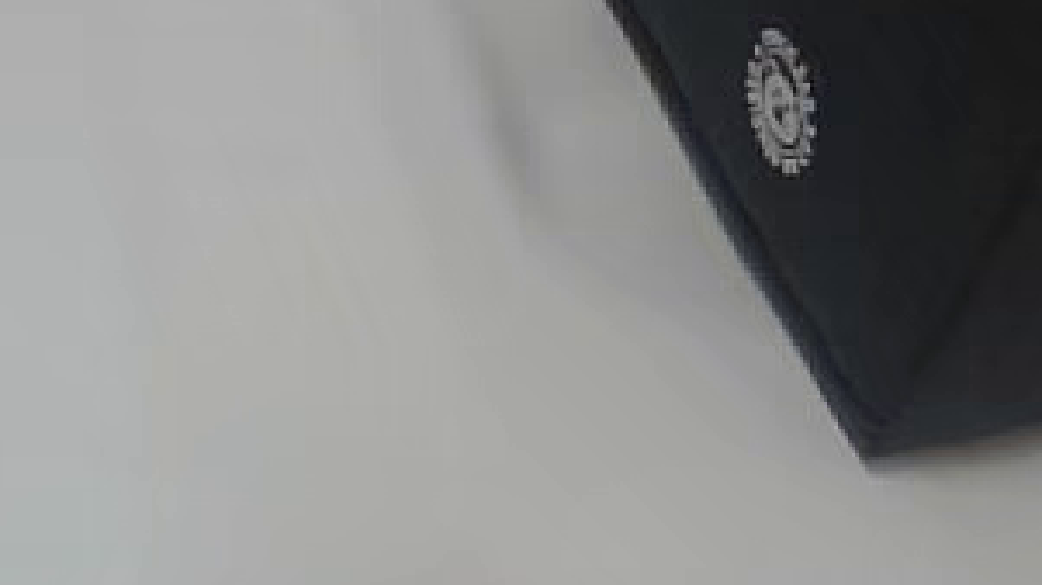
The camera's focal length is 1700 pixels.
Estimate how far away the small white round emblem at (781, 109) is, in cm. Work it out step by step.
Real size ≈ 3.6 cm
Opposite edges: (773, 28), (788, 176)
Apparent size = √((788 - 773)² + (176 - 28)²) = 149 px
Distance = focal length · real size / apparent size = 1700 · 3.6 / 149 = 41.1 cm
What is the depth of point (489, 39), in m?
0.522
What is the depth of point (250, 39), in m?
0.523
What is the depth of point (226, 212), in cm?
48.0
